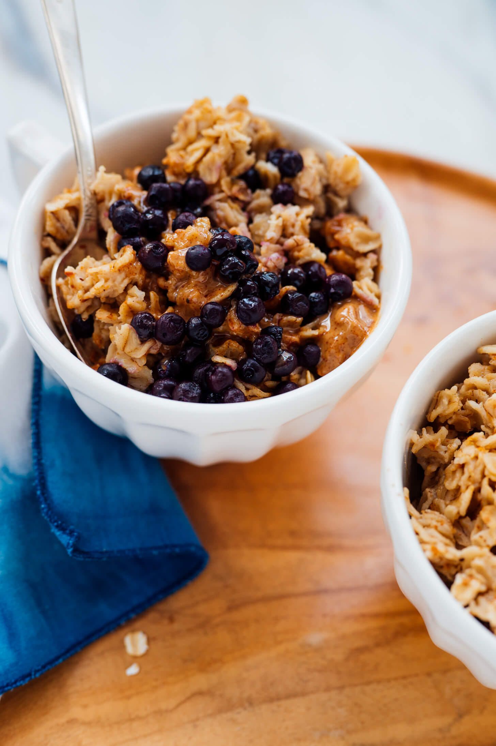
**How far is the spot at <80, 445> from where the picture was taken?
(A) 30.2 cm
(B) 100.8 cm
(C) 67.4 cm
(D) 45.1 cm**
A

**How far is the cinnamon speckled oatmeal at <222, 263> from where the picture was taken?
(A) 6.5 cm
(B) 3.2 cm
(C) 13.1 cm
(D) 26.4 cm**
D

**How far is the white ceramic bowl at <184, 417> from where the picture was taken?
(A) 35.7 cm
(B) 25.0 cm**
B

